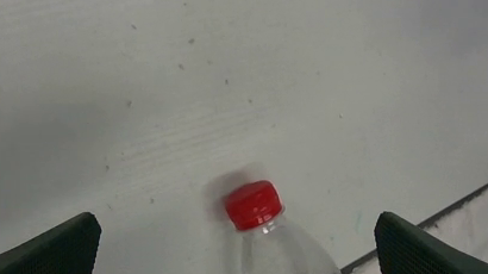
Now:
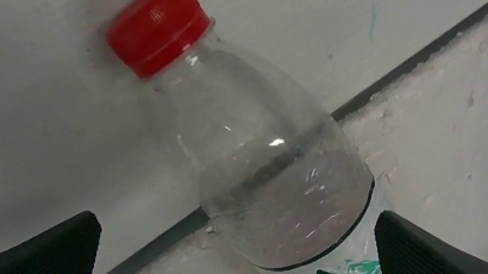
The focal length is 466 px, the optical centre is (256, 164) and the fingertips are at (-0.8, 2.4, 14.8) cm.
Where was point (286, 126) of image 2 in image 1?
[315, 273]
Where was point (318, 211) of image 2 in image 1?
out of view
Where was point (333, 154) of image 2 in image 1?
out of view
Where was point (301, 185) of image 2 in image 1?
out of view
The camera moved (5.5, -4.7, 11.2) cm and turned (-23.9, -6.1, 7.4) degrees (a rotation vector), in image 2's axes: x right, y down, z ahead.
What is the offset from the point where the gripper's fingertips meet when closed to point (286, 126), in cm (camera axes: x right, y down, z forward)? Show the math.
Match in image 1: (315, 273)
Lens distortion: small
Corrected for the turn = (315, 273) rotated by (23.9, 6.1, -7.4) degrees = (367, 64)
Parallax in x = 367 - 286 = 81 px
Pixels from centre = 367 - 256 = 111 px
Depth = (focal length · move right - pixels from centre · move ahead) / parallax = (466 · 5.5 - 111 · 11.2) / 81 = (2563 - 1243.2) / 81 = 1319.8 / 81 = 16.3 cm
Right of the camera = (x - centre x) · depth / focal length = (286 - 256) · 16.3 / 466 = 1.0 cm
Down from the camera = (y - centre y) · depth / focal length = (126 - 164) · 16.3 / 466 = -1.3 cm
From the fingertips = (right, down, depth) - fingertips = (1.0, -1.3, 16.3) - (-0.8, 2.4, 14.8) = (1.8, -3.7, 1.5) cm
If I closed now, would that point be between the fingertips? no
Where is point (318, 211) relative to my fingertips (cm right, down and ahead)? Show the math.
Match in image 1: out of view, so can't triangulate
Depth ≈ 16.5 cm
Right of the camera = (x - centre x) · depth / focal length = (318 - 256) · 16.5 / 466 = 2.2 cm
Down from the camera = (y - centre y) · depth / focal length = (211 - 164) · 16.5 / 466 = 1.7 cm
From the fingertips = (right, down, depth) - fingertips = (2.2, 1.7, 16.5) - (-0.8, 2.4, 14.8) = (3.0, -0.7, 1.7) cm
If I closed now, would that point be between the fingertips? no
